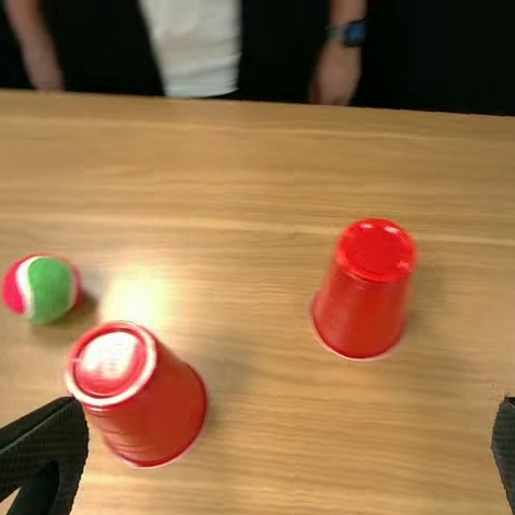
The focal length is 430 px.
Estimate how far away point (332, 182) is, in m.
0.53
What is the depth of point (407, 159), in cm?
55.0
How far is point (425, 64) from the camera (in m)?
0.86
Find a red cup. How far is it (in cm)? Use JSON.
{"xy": [142, 395], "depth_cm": 27.7}
